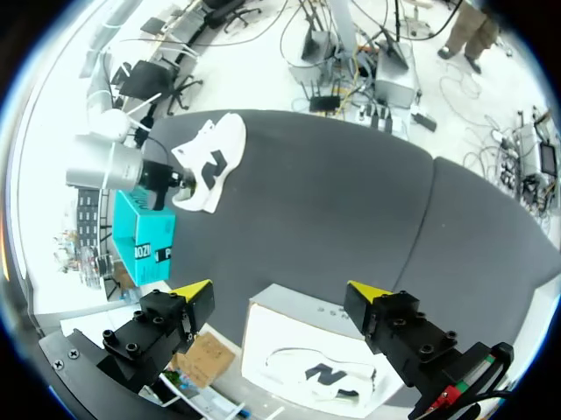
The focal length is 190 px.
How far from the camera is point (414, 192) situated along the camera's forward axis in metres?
0.30

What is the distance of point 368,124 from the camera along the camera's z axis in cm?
88.0

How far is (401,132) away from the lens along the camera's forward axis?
813 millimetres

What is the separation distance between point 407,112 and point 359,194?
94.5cm

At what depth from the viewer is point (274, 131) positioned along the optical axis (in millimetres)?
431

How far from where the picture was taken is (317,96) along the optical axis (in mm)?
1015

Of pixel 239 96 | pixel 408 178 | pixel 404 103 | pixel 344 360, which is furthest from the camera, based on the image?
pixel 239 96

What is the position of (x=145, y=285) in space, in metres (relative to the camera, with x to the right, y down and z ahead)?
(-2.205, 1.160, 2.269)

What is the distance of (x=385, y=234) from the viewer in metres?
0.33

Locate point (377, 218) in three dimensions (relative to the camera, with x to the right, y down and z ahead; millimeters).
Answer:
(192, 7, 333)

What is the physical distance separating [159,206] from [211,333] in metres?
1.85

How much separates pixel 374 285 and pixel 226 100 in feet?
6.15

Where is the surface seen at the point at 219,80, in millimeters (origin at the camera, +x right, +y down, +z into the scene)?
(-686, -1509, 1584)

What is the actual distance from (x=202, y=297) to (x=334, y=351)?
43.1cm

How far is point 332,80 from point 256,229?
110.7 cm

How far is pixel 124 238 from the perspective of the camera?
2.342 ft

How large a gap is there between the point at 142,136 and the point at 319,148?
2948mm

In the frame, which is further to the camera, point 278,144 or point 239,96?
point 239,96

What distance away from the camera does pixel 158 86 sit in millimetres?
1310

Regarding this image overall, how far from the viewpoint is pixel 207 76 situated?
1696 mm

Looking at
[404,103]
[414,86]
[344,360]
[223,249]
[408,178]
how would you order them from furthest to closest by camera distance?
[404,103], [414,86], [223,249], [344,360], [408,178]

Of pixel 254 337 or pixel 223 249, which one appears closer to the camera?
pixel 254 337

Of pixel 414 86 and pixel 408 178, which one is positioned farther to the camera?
pixel 414 86
